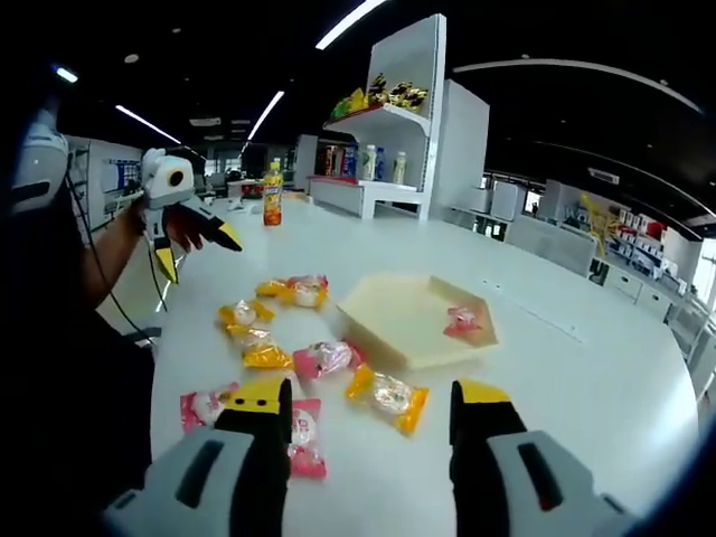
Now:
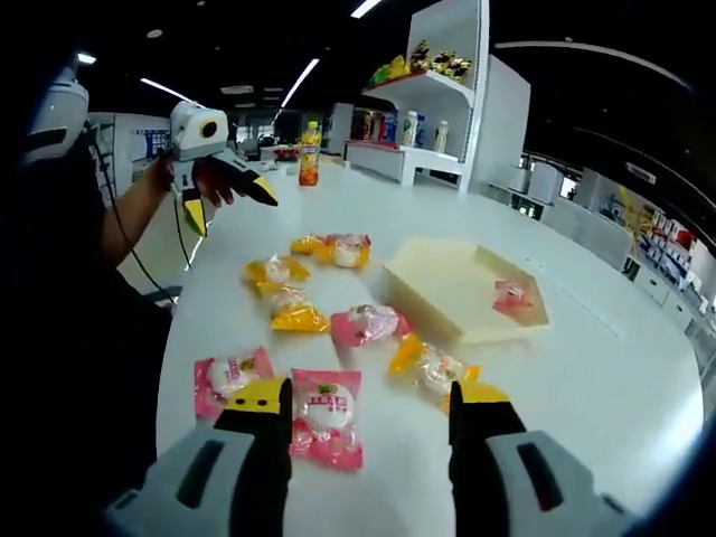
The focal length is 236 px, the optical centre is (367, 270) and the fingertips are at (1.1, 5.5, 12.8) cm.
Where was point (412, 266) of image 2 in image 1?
[366, 303]
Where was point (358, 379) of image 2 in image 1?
[318, 405]
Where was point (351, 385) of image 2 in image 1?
[312, 410]
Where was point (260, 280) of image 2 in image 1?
[230, 323]
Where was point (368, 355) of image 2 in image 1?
[325, 385]
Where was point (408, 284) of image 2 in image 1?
[359, 322]
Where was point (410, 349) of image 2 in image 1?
[362, 378]
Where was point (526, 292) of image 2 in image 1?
[476, 316]
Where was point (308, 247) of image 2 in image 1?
[271, 290]
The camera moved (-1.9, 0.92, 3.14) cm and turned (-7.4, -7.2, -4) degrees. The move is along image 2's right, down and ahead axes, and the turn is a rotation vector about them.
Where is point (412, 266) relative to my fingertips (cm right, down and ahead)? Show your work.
Same point in image 1: (366, 303)
Lens distortion: small
With the camera's turn undone = (366, 303) rotated by (7.4, 7.2, 4) degrees = (394, 273)
Disparity in x = 394 − 412 = -18 px
Pixels from centre = 394 − 367 = 27 px
Depth = (focal length × move right − pixels from centre × move ahead) ÷ disparity = (236 × (-1.9) − 27 × 3.14) ÷ (-18) = (-448.4 − 84.78) ÷ (-18) = -533.18 ÷ (-18) = 29.6 cm
Right of the camera = (x − centre x) × depth ÷ focal length = (412 − 367) × 29.6 ÷ 236 = 5.6 cm
Down from the camera = (y − centre y) × depth ÷ focal length = (266 − 270) × 29.6 ÷ 236 = -0.5 cm
Offset = (right, down, depth) − fingertips = (5.6, -0.5, 29.6) − (1.1, 5.5, 12.8) = (4.5, -6.0, 16.8) cm
Would the fingertips close on that exact spot? no
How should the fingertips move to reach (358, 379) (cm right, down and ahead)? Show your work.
Same point in image 1: (318, 405)
Lens distortion: too large to triangulate
Estimated depth ≈ 15.4 cm
Right of the camera ≈ -0.7 cm
Down from the camera ≈ 7.7 cm
Offset = (right, down, depth) − fingertips = (-0.7, 7.7, 15.4) − (1.1, 5.5, 12.8) = (-1.8, 2.2, 2.6) cm
Would the fingertips close on that exact spot? no
